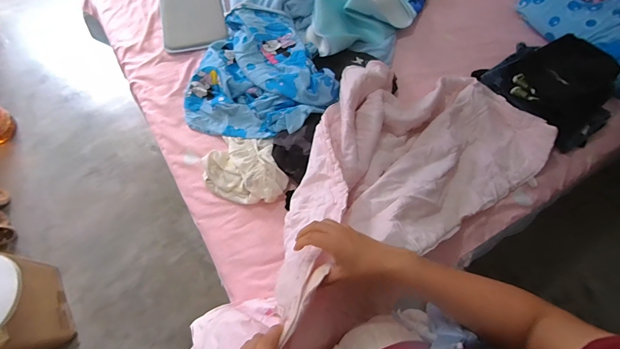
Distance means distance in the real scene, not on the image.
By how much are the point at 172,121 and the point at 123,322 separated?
2.816ft

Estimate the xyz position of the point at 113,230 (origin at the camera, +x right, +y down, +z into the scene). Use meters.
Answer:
(-0.875, 0.248, 1.551)

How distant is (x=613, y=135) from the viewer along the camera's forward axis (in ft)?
3.56

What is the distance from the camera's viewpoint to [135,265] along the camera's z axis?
4.849 ft

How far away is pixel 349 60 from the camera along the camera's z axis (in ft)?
3.53

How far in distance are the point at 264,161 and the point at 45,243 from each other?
1.25 m

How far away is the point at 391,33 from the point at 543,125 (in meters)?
0.59

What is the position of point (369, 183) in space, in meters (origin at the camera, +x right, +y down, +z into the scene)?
(0.163, 0.022, 0.886)

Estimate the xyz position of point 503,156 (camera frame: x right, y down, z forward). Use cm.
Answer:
(59.1, -5.6, 97.4)

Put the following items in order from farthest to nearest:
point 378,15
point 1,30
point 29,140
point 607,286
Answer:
1. point 1,30
2. point 29,140
3. point 607,286
4. point 378,15

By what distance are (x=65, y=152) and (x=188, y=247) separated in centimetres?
84.0

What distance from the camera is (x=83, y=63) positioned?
7.591 ft

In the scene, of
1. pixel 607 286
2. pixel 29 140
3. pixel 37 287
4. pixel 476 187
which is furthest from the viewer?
pixel 29 140

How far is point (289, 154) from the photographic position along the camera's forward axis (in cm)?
93.5

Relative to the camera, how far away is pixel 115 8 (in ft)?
4.42

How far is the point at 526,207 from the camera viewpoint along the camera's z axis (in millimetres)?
935

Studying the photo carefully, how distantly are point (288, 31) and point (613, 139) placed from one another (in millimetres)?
1183

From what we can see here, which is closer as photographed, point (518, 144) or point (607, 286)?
point (518, 144)

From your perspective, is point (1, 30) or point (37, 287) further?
point (1, 30)

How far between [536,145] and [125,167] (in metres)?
1.72

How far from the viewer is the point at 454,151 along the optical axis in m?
0.95

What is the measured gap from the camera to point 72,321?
135.8 cm

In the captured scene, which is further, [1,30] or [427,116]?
[1,30]
